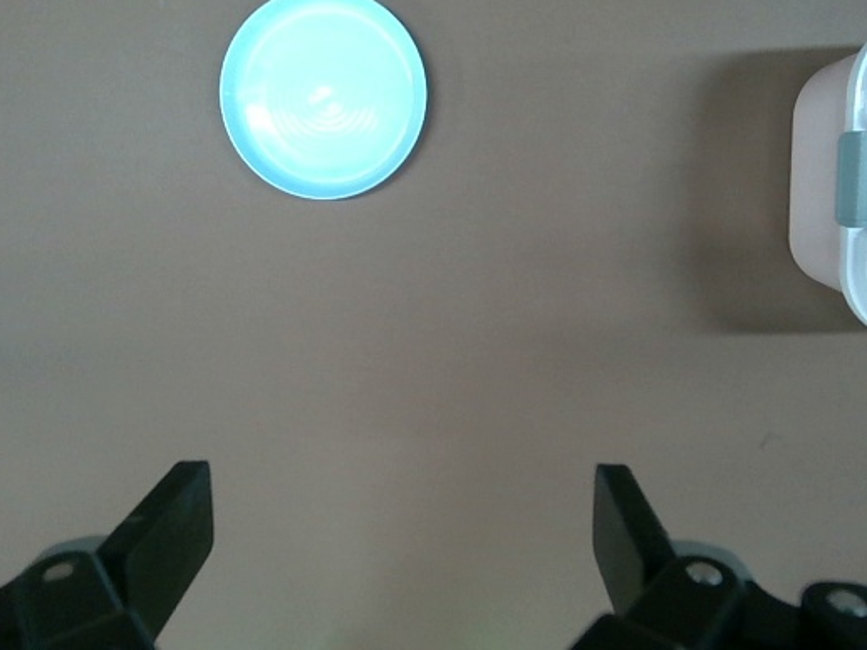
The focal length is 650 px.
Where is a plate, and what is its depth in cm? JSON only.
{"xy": [324, 79], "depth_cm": 58.6}
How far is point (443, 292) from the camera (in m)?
0.61
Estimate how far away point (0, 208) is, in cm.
61.8
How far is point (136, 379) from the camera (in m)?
0.64
